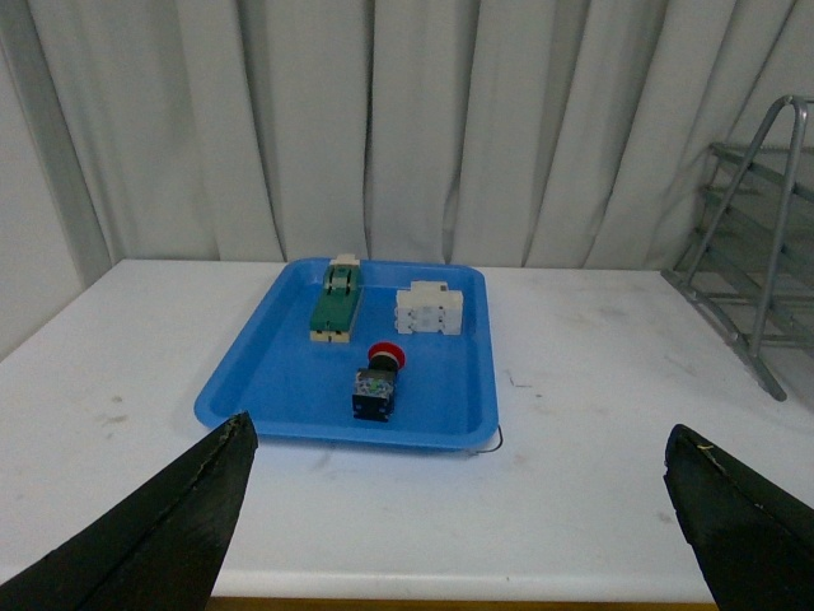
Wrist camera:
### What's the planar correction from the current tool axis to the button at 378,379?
left 34 millimeters; down 216 millimeters

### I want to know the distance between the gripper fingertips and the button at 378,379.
about 368 millimeters

